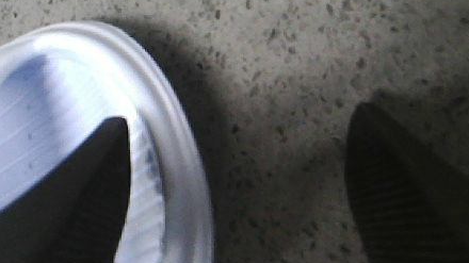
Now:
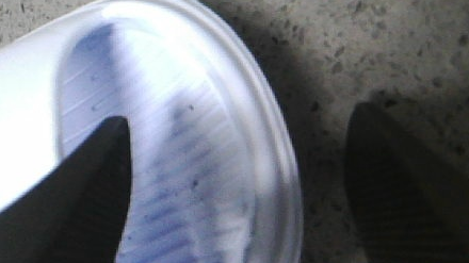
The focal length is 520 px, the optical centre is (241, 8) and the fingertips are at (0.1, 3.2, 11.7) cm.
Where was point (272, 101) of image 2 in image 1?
[185, 127]
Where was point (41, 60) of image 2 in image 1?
out of view
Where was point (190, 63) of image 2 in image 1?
[115, 91]
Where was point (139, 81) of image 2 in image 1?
[71, 109]
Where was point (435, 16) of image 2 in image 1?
[337, 41]
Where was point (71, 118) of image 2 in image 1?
[9, 147]
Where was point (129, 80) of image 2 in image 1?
[62, 108]
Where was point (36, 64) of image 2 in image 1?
out of view
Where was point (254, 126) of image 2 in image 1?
[168, 151]
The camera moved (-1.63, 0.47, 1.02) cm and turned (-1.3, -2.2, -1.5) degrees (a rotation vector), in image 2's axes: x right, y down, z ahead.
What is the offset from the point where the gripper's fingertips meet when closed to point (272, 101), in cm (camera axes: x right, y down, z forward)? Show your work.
Match in image 1: (185, 127)
Lens distortion: small
With the camera's turn undone = (185, 127) rotated by (1.3, 2.2, 1.5) degrees = (202, 113)
Parallax in x = 202 - 272 = -70 px
Pixels from centre = 202 - 241 = -39 px
Depth = (focal length * move right - pixels from centre * move ahead) / parallax = (520 * (-1.63) - (-39) * 1.02) / (-70) = (-847.6 - (-39.78)) / (-70) = -807.82 / (-70) = 11.5 cm
Right of the camera = (x - centre x) * depth / focal length = (272 - 241) * 11.5 / 520 = 0.7 cm
Down from the camera = (y - centre y) * depth / focal length = (101 - 8) * 11.5 / 520 = 2.1 cm
Offset = (right, down, depth) - fingertips = (0.7, 2.1, 11.5) - (0.1, 3.2, 11.7) = (0.6, -1.1, -0.2) cm
Between the fingers? maybe
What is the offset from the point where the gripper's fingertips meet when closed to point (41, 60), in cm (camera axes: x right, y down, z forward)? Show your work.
Match in image 1: out of view, so can't triangulate
Estimated depth ≈ 13.9 cm
Right of the camera = (x - centre x) * depth / focal length = (41 - 241) * 13.9 / 520 = -5.3 cm
Down from the camera = (y - centre y) * depth / focal length = (60 - 8) * 13.9 / 520 = 1.4 cm
Offset = (right, down, depth) - fingertips = (-5.3, 1.4, 13.9) - (0.1, 3.2, 11.7) = (-5.4, -1.8, 2.2) cm
Between the fingers? no
